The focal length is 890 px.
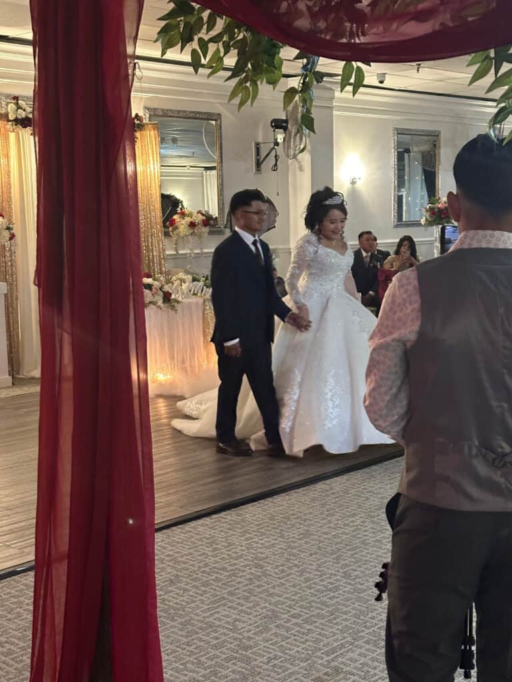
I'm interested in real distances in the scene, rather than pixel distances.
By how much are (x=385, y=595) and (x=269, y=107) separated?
910 centimetres

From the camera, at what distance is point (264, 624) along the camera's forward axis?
338cm

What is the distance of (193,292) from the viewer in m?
8.51

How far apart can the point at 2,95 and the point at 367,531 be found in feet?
22.1

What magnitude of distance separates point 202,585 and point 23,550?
1.01m

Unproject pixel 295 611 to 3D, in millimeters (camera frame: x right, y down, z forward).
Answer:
(155, 1055, 3475)

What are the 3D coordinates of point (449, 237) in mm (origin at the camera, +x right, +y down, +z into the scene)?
(2532, -1360, 11688)

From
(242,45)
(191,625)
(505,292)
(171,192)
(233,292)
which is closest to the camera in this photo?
(505,292)

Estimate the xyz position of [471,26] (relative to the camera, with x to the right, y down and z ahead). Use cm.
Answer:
(61, -89, 251)

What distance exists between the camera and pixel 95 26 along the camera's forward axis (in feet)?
7.13

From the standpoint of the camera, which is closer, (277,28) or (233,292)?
(277,28)

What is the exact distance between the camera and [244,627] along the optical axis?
3.36m

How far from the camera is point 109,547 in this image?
226cm

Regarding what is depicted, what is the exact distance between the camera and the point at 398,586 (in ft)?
6.49

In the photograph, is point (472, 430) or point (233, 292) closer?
point (472, 430)

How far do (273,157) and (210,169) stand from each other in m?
1.16

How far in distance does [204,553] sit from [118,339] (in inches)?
85.4

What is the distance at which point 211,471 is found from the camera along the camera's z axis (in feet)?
18.2

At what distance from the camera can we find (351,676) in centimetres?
296

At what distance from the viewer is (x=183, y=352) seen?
8148 millimetres

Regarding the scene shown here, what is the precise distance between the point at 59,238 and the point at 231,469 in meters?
3.48

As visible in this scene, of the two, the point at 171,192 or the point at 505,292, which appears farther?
the point at 171,192

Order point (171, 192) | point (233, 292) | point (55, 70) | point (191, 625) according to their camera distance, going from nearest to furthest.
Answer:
point (55, 70) → point (191, 625) → point (233, 292) → point (171, 192)
